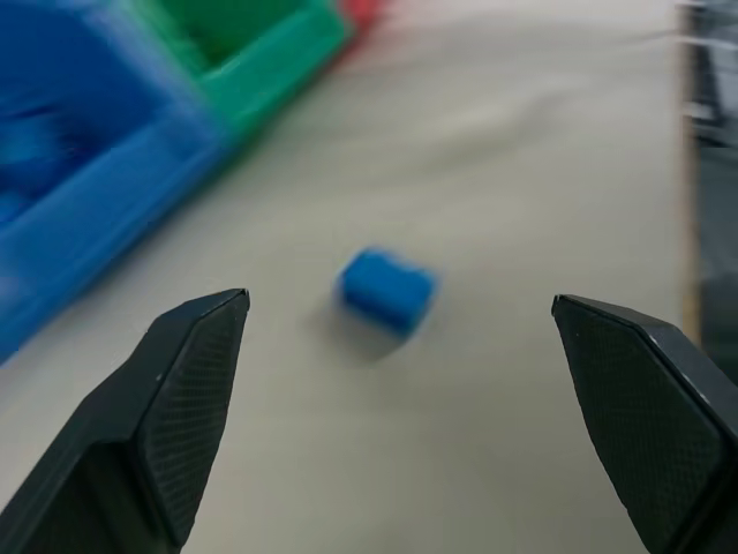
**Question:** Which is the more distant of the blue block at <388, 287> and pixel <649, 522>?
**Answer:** the blue block at <388, 287>

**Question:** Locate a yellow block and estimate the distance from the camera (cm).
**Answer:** no yellow block in view

